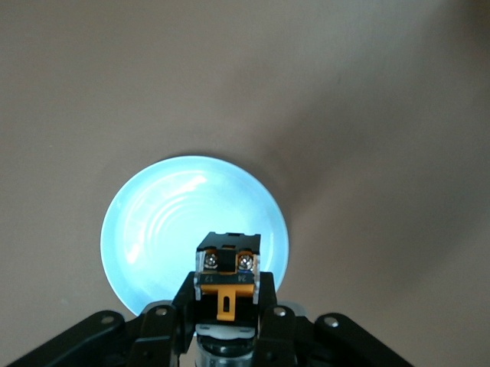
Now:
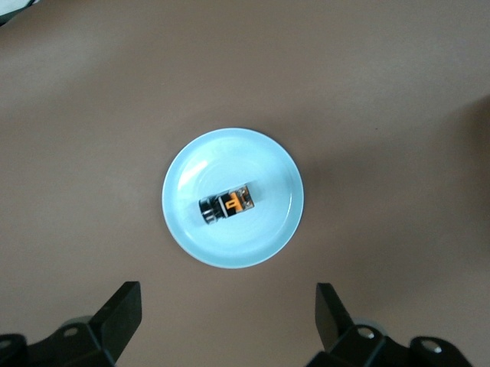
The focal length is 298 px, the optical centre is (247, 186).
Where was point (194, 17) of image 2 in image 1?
[46, 45]
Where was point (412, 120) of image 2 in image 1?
[382, 47]
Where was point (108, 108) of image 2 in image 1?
[3, 202]
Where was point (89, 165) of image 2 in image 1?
[15, 276]
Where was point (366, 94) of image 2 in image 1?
[306, 41]
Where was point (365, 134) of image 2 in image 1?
[328, 93]
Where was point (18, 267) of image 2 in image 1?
out of view
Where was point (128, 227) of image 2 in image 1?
hidden
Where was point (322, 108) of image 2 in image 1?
[257, 85]
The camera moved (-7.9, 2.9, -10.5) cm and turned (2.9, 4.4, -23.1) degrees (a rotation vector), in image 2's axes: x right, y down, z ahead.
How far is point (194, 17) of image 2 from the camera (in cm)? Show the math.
In image 1: (46, 45)
Lens distortion: small
Without the rotation = (46, 45) rotated by (-2.9, -4.4, 23.1) degrees = (90, -16)
Disparity in x = 90 - 194 = -104 px
Pixels from centre = 90 - 247 = -157 px
Depth = (focal length * move right - pixels from centre * move ahead) / disparity = (298 * (-7.9) - (-157) * (-10.5)) / (-104) = (-2354.2 - 1648.5) / (-104) = -4002.7 / (-104) = 38.5 cm
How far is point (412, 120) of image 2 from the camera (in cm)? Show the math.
In image 1: (382, 47)
Lens distortion: small
Without the rotation = (382, 47) rotated by (-2.9, -4.4, 23.1) degrees = (392, 125)
Disparity in x = 392 - 412 = -20 px
Pixels from centre = 392 - 247 = 145 px
Depth = (focal length * move right - pixels from centre * move ahead) / disparity = (298 * (-7.9) - 145 * (-10.5)) / (-20) = (-2354.2 - (-1522.5)) / (-20) = -831.7 / (-20) = 41.6 cm
